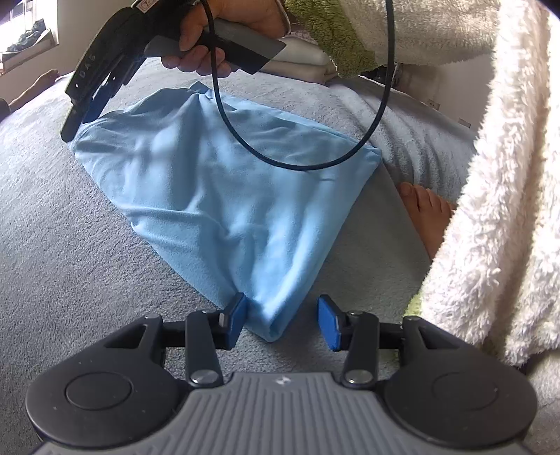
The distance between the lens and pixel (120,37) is thirteen centimetres.
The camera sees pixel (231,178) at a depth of twenty-one centimetres.
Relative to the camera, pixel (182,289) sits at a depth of fifteen centimetres.
